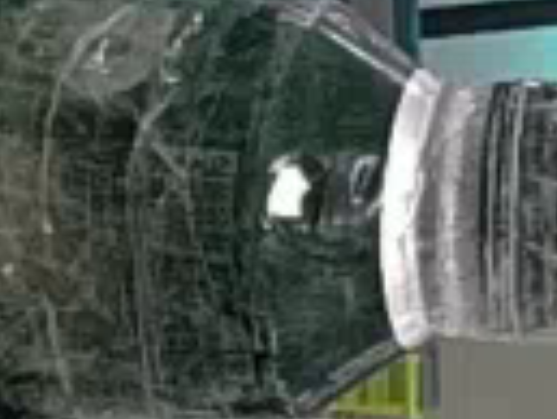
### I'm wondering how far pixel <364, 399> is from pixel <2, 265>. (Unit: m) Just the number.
1.92

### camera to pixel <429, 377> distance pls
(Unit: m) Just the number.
2.11

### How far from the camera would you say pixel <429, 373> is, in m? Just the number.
2.11

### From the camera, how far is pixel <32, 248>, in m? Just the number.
0.14

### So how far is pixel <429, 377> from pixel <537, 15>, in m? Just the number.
0.97

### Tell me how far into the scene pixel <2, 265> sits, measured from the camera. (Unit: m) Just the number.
0.14

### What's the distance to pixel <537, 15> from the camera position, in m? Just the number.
1.43

